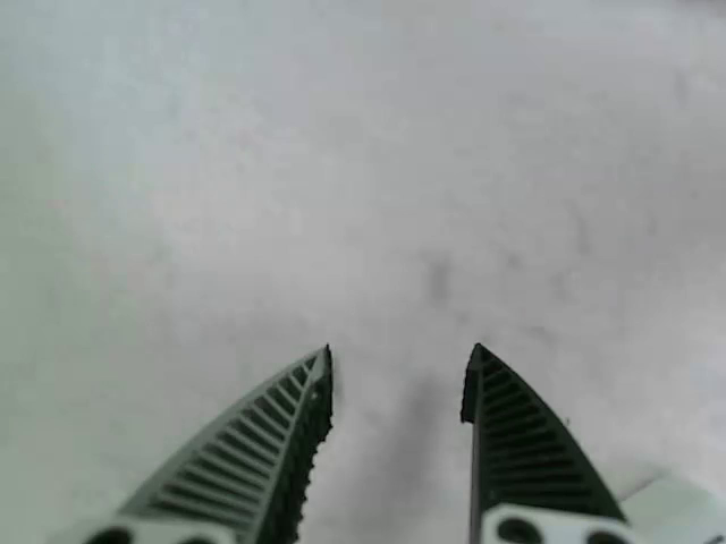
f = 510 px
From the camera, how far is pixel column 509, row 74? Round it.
Looks like 0.15m.
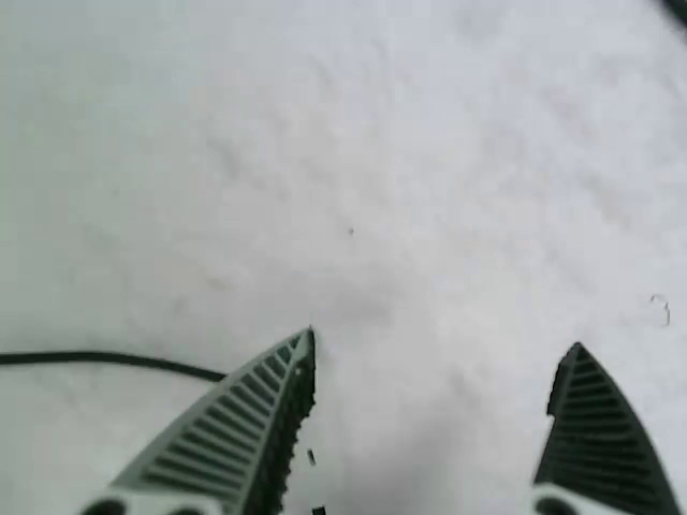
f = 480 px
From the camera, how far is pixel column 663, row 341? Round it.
Looks like 0.18m.
